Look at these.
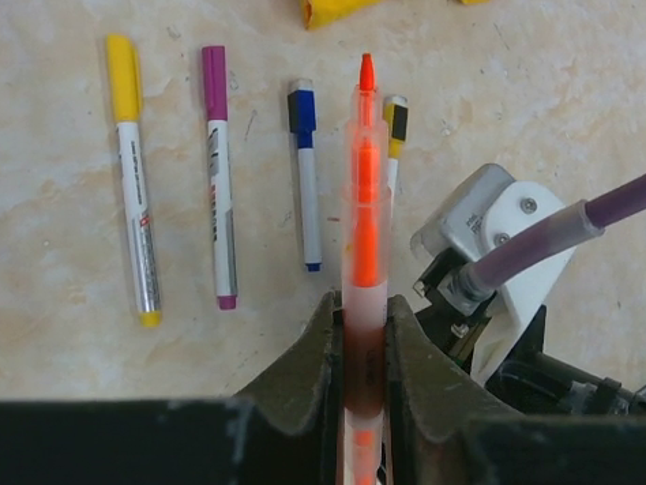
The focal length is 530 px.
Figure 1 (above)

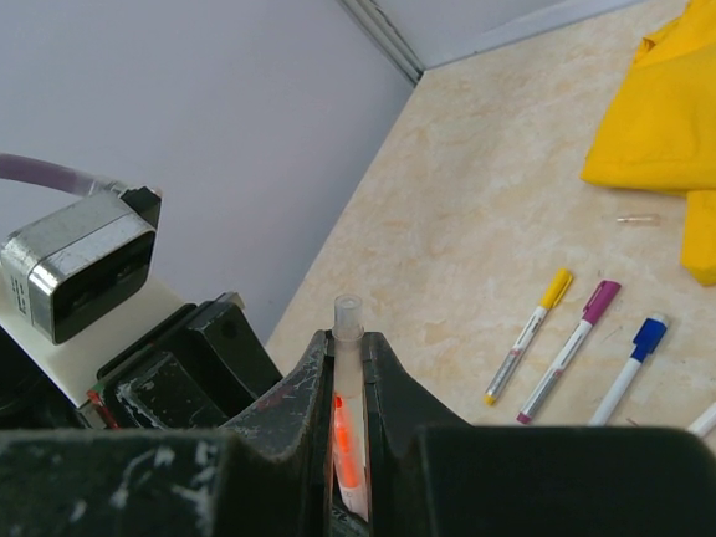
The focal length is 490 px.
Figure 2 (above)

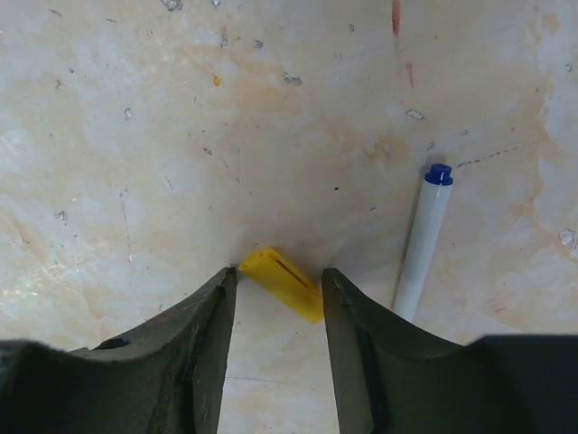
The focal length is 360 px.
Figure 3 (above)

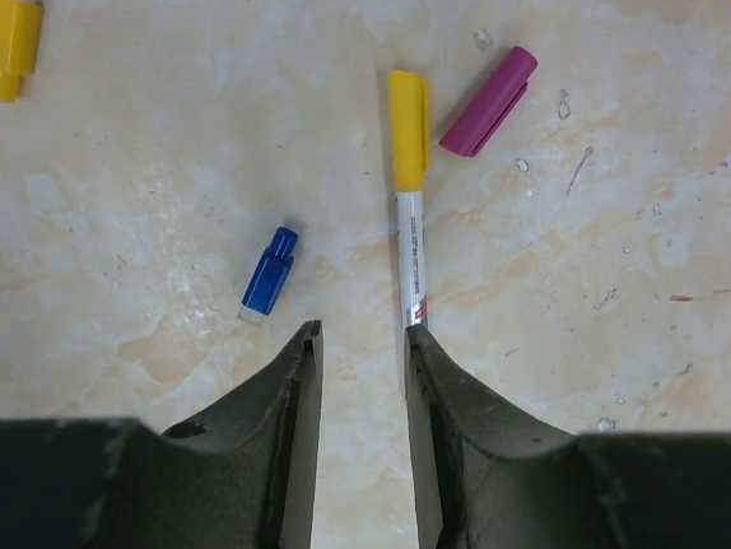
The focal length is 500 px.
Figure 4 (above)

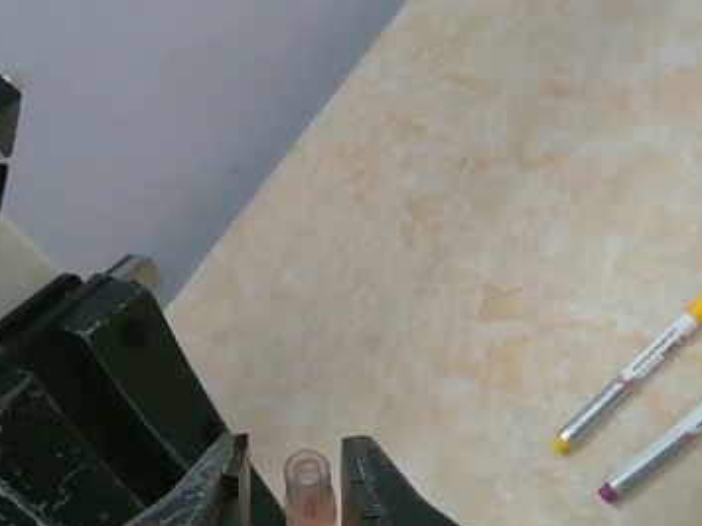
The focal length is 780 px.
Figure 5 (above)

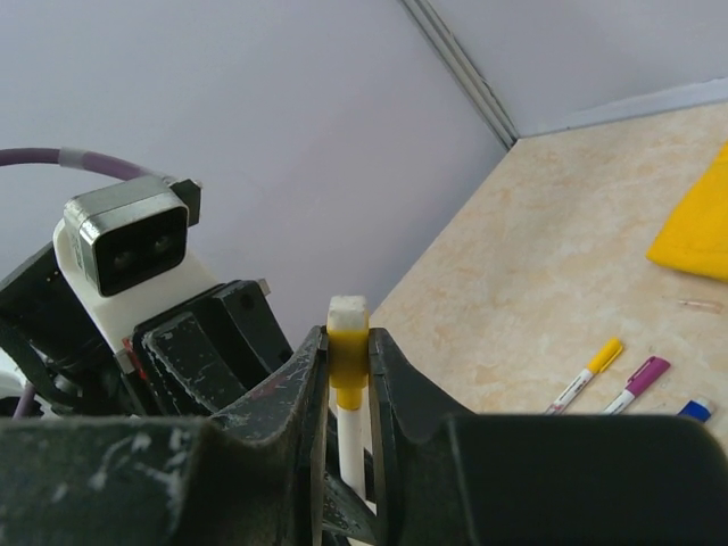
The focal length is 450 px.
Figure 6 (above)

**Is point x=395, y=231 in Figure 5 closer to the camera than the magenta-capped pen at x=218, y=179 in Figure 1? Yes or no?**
No.

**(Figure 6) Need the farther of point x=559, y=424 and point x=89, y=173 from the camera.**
point x=89, y=173

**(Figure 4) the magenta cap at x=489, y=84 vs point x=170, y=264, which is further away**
point x=170, y=264

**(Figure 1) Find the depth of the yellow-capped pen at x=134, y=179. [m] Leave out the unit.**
0.26

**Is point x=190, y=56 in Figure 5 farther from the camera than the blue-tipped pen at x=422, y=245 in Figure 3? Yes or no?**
Yes.

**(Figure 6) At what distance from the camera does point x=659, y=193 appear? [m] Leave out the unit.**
0.52

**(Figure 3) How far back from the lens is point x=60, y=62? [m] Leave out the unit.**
0.11

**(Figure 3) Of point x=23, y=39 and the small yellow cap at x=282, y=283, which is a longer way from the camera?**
small yellow cap at x=282, y=283

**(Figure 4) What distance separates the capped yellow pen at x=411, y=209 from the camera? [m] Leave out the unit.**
0.18

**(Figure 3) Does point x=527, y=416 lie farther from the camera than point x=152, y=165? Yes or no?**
No.

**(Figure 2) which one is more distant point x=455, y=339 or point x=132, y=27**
point x=132, y=27

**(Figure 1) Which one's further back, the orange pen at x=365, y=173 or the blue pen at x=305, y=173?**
blue pen

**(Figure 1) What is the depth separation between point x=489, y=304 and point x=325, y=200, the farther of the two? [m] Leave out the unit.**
0.15

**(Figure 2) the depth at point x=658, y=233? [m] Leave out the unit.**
0.40

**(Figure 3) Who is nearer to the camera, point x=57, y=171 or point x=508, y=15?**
point x=508, y=15

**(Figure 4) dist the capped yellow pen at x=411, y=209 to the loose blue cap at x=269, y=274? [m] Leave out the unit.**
0.06

